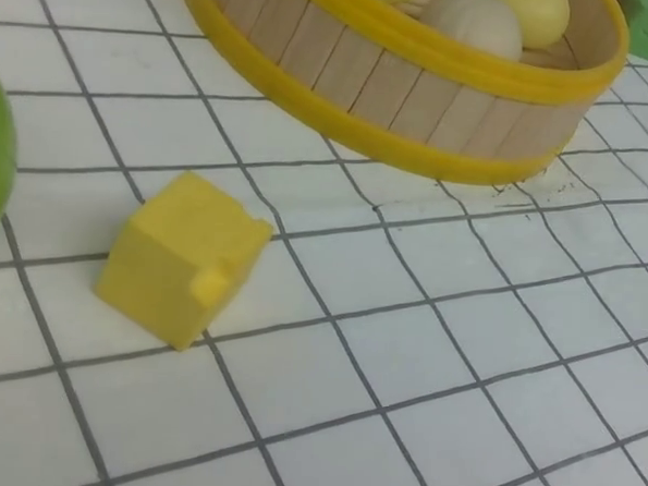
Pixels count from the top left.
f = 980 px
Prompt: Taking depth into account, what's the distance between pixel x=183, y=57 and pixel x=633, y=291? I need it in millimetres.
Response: 229 millimetres

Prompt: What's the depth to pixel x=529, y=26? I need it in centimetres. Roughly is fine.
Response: 48 centimetres

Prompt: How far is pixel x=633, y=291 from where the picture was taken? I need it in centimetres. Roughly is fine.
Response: 45 centimetres

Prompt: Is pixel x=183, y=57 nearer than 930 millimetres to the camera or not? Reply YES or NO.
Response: YES

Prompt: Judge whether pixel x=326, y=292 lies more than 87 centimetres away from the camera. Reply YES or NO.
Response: NO

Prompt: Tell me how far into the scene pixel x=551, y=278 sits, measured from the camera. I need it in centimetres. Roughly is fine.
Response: 43 centimetres

